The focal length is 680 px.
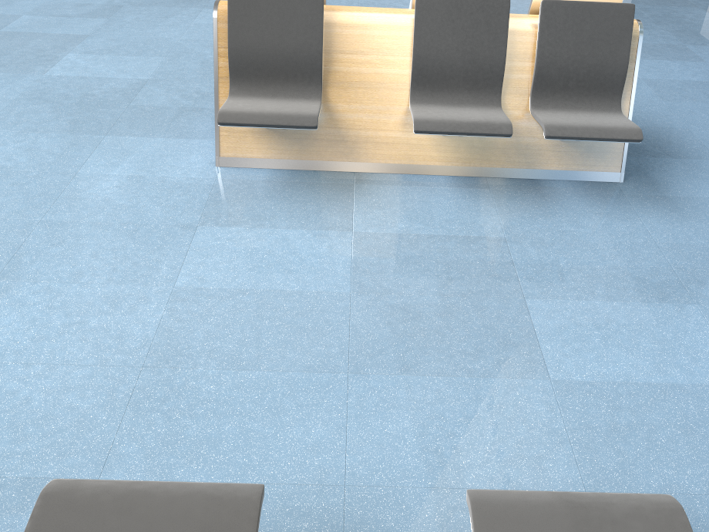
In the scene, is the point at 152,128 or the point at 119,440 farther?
the point at 152,128

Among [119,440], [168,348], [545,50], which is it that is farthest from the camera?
[545,50]

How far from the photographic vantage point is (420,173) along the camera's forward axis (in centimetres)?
381

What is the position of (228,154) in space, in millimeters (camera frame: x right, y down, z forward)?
(-693, -613, 3787)

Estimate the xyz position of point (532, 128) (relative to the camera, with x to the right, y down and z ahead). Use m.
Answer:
(0.98, -0.76, 3.75)

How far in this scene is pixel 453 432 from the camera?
7.39ft

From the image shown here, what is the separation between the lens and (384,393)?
2.39 meters

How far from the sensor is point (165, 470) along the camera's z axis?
2092mm

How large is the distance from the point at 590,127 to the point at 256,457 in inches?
91.9

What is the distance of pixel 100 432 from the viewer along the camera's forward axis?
2.21 m

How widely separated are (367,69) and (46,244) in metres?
1.83

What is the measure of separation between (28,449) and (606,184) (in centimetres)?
310

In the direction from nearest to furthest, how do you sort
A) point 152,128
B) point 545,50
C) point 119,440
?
point 119,440
point 545,50
point 152,128

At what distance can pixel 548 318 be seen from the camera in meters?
2.78

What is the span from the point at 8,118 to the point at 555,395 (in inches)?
143

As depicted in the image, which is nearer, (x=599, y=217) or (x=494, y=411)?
(x=494, y=411)

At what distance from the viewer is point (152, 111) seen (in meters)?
4.42

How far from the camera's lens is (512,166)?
3798mm

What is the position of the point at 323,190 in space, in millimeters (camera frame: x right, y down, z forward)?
(-164, -396, 3614)

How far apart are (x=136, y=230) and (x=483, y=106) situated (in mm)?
1892

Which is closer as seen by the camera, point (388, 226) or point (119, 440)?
point (119, 440)

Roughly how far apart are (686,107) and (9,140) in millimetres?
4449

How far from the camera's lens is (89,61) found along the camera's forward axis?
5.17 meters
